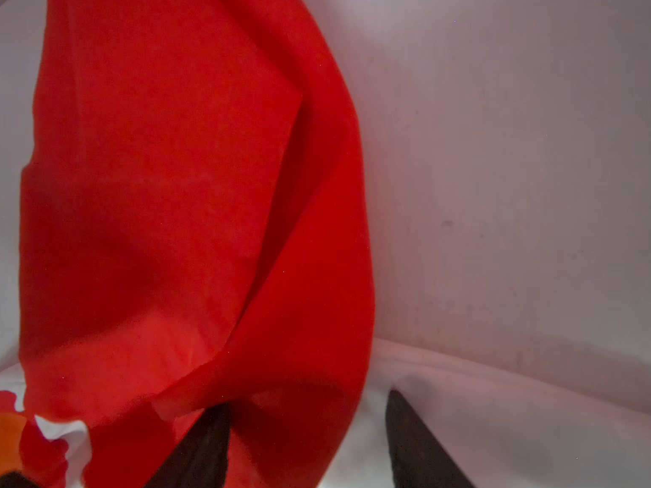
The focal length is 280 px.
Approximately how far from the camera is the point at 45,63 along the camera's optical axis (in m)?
0.15

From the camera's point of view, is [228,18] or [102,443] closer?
[228,18]

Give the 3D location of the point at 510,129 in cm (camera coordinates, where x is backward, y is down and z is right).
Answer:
(-9.7, -3.5, 6.1)

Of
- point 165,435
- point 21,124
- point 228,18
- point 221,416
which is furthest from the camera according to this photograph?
point 21,124

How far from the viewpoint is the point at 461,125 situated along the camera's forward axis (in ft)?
0.33

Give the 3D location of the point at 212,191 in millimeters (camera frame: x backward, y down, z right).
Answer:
(-119, -21, -48)

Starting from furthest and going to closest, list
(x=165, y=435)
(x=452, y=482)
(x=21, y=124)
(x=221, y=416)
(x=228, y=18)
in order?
(x=21, y=124)
(x=165, y=435)
(x=228, y=18)
(x=221, y=416)
(x=452, y=482)

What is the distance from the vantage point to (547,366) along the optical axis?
9.6 centimetres

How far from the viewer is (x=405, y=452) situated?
76 mm

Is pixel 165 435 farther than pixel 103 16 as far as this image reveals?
Yes

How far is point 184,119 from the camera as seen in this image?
12.0 centimetres

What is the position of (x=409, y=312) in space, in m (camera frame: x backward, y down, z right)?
(-0.110, 0.025, 0.032)

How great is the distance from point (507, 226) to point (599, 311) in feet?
0.11

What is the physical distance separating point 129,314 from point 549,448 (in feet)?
0.60

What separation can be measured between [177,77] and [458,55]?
0.364ft

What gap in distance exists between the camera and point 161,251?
0.13 meters

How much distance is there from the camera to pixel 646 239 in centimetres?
8.8

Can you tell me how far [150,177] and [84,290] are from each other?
0.253 feet

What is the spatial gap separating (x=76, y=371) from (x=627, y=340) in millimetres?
246

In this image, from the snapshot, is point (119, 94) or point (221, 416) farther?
point (119, 94)

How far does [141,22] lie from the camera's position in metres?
0.12

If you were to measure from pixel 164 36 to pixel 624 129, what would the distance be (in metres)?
0.17

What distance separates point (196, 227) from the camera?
0.402 ft
